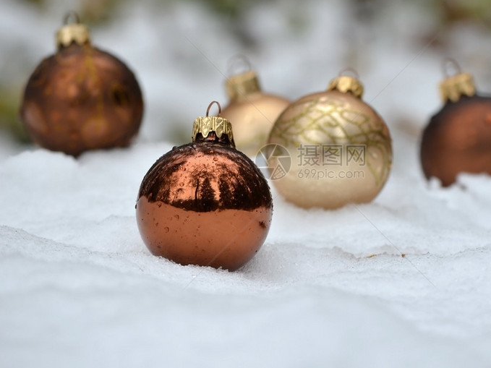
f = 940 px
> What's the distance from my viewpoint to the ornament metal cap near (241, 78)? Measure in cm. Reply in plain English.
In this image, the depth of the ornament metal cap near (241, 78) is roughly 54.7 cm.
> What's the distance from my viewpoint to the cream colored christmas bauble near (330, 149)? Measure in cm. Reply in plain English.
In this image, the depth of the cream colored christmas bauble near (330, 149) is roughly 46.8 cm.
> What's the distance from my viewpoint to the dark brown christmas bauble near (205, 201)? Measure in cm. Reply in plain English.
In this image, the depth of the dark brown christmas bauble near (205, 201) is roughly 38.2 cm.
